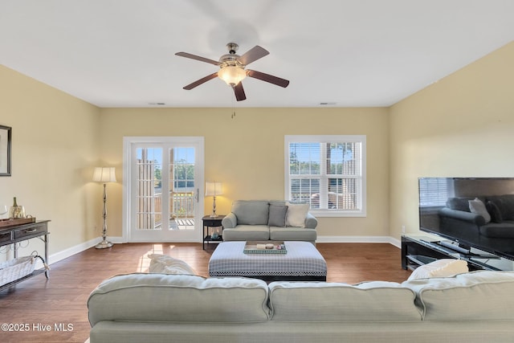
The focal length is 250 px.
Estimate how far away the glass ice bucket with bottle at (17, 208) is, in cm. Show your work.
Edge pixels: (15, 196), (14, 218)
Physical span ≈ 26.5 cm
Apparent span = √((15 − 14)² + (218 − 196)²) = 22 px
Distance from the camera = focal length × physical span / apparent span = 250 × 26.5 / 22 = 301.1 cm
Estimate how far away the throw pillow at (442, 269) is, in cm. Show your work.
Edge pixels: (410, 274), (468, 269)
Physical span ≈ 31.5 cm
Apparent span = √((468 − 410)² + (274 − 269)²) = 58 px
Distance from the camera = focal length × physical span / apparent span = 250 × 31.5 / 58 = 135.8 cm
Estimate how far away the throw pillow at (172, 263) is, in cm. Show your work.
Edge pixels: (148, 269), (195, 271)
Physical span ≈ 26.7 cm
Apparent span = √((195 − 148)² + (271 − 269)²) = 47 px
Distance from the camera = focal length × physical span / apparent span = 250 × 26.7 / 47 = 142.0 cm
